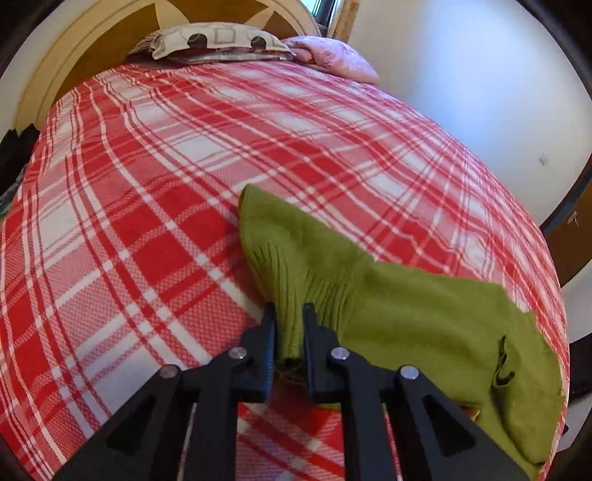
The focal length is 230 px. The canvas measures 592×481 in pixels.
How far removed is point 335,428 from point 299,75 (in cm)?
82.6

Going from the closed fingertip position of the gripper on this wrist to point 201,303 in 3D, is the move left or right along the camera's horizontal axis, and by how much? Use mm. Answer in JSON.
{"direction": "left", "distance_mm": 50}

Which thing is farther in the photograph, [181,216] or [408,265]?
[408,265]

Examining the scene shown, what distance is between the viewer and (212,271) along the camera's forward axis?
0.440ft

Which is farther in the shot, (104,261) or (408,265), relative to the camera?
(408,265)

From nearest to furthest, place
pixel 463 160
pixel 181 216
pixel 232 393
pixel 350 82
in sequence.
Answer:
pixel 232 393 < pixel 181 216 < pixel 463 160 < pixel 350 82

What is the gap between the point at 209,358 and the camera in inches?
4.05

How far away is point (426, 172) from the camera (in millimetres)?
350

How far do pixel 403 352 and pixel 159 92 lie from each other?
1.723 feet

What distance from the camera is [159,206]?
15.2cm

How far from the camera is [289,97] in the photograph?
386mm

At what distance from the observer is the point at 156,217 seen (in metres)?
0.144

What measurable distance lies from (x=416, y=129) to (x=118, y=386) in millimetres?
816

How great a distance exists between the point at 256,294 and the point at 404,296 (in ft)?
0.364

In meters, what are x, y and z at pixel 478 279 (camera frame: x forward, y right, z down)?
(0.210, 0.238, 0.034)

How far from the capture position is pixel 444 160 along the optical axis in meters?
0.454

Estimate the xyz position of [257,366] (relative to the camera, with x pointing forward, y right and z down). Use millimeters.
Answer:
(74, -12, 41)

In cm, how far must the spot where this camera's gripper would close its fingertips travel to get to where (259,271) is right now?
2.9

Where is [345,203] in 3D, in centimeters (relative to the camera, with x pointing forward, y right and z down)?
(21.8, 5.5, -4.9)

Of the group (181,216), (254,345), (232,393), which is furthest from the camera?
(181,216)

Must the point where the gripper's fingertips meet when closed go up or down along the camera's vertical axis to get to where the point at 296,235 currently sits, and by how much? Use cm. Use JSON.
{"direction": "up", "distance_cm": 4.6}

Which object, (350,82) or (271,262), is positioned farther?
(350,82)

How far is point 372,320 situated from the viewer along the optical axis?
136 mm

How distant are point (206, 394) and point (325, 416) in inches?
3.09

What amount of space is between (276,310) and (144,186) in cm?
15.4

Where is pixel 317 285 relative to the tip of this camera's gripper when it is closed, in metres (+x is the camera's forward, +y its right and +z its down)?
(0.004, 0.017, -0.015)

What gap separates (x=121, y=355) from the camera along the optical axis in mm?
86
